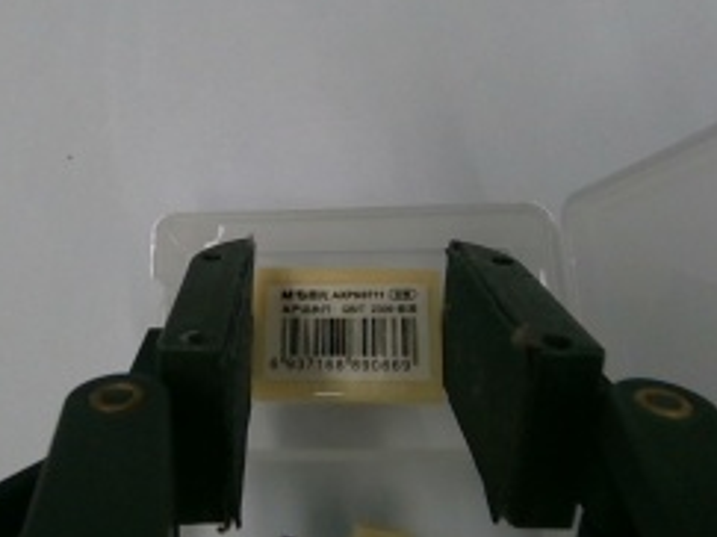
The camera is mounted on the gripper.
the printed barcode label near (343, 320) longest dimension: 2.5cm
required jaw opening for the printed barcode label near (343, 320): 1.7cm
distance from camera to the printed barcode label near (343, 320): 8.9cm
